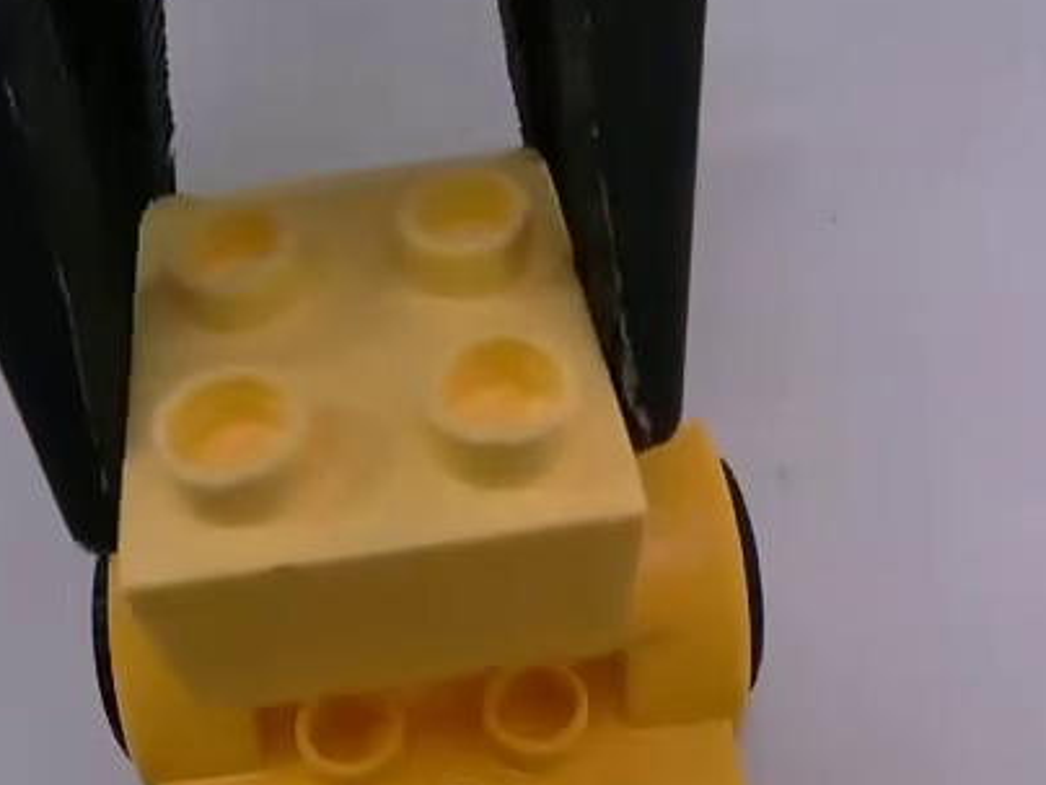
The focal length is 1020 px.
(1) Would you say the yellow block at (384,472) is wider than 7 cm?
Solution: No
